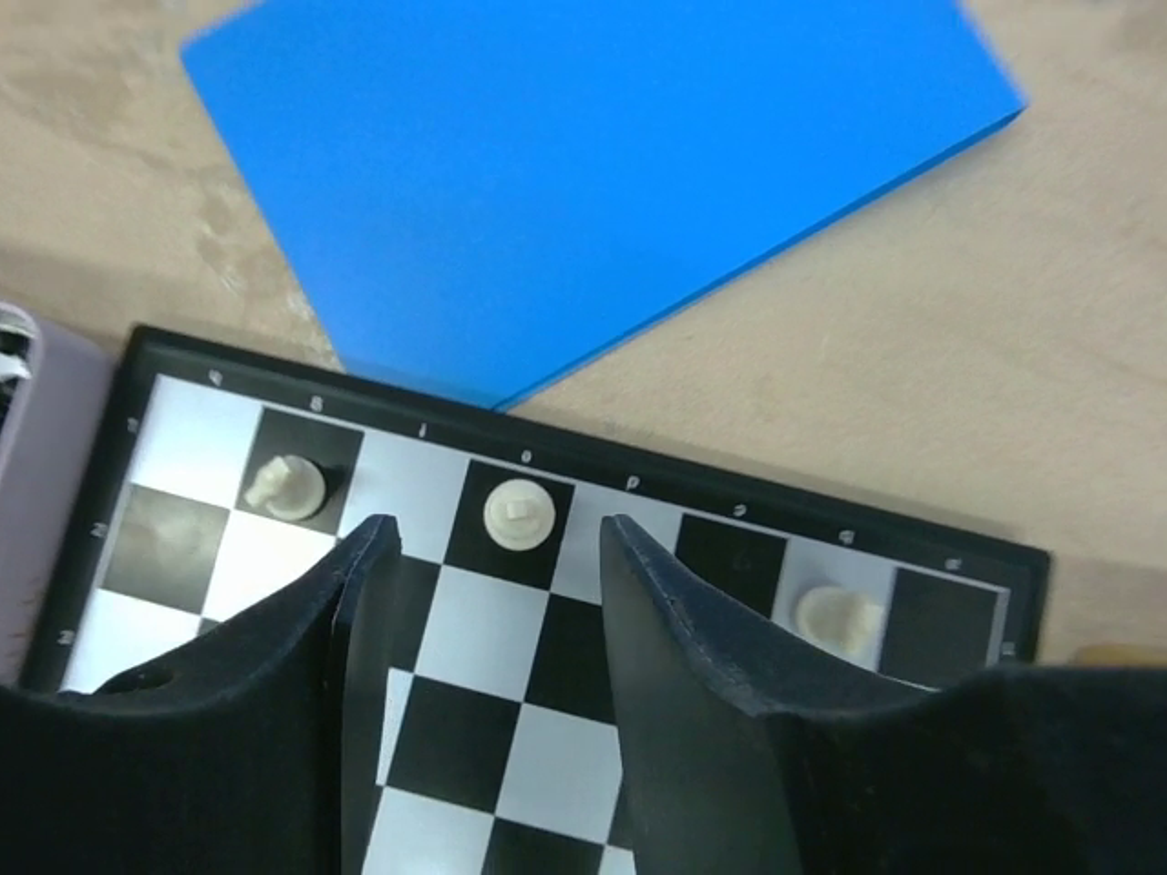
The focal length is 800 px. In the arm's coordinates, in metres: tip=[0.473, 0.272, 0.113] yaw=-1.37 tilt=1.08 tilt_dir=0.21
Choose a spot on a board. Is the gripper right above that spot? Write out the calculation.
Board: at (500, 751)
Going straight down, the gripper lands at: (507, 552)
Gap right in the image ≈ -0.002 m
Gap up in the image ≈ -0.055 m
Image right, in the arm's axes = (cos(yaw), sin(yaw)) = (cos(-1.37), sin(-1.37)) = (0.199, -0.980)
Image up, in the arm's axes = (-sin(yaw), cos(yaw)) = (0.980, 0.199)
Move = gap right × image right + gap up × image up = -0.002 × (0.199, -0.980) + (-0.055) × (0.980, 0.199) = (-0.054, -0.009) m
New position = tip + move = (0.473, 0.272) + (-0.054, -0.009) = (0.419, 0.263) m
Distance to move = √((-0.054)² + (-0.009)²) = 0.055 m
Lined up (within 0.02 m)? 0.055 ≥ 0.02, so no
